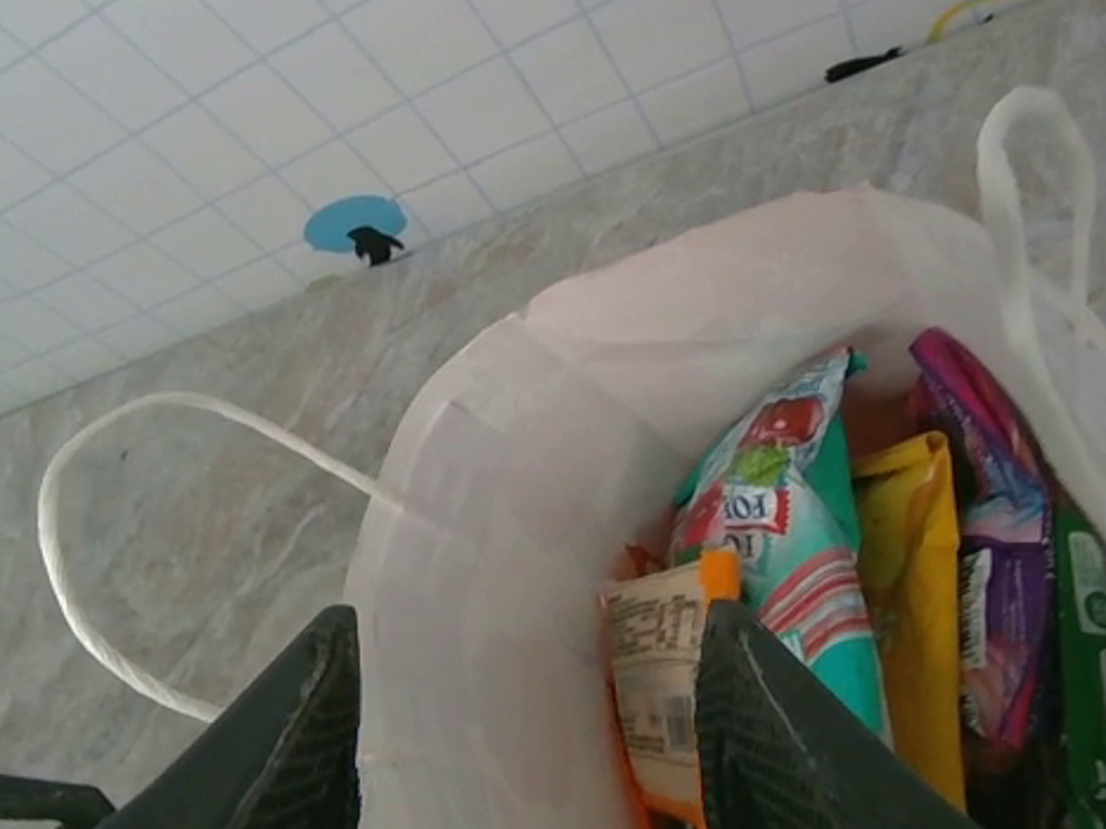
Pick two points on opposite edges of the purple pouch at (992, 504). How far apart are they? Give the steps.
True span: about 11.3 cm
Endpoints: (967, 350), (1030, 736)
Span in the image = sqrt((1030 - 967)^2 + (736 - 350)^2) = 391 px
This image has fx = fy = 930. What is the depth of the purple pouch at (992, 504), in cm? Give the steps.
Depth = focal length * true span / span in the image = 930 * 11.3 / 391 = 26.9 cm
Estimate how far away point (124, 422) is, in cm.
82.5
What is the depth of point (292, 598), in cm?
62.0
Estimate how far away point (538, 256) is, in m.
0.663
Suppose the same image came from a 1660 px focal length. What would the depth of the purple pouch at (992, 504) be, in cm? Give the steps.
Depth = focal length * true span / span in the image = 1660 * 11.3 / 391 = 48.0 cm
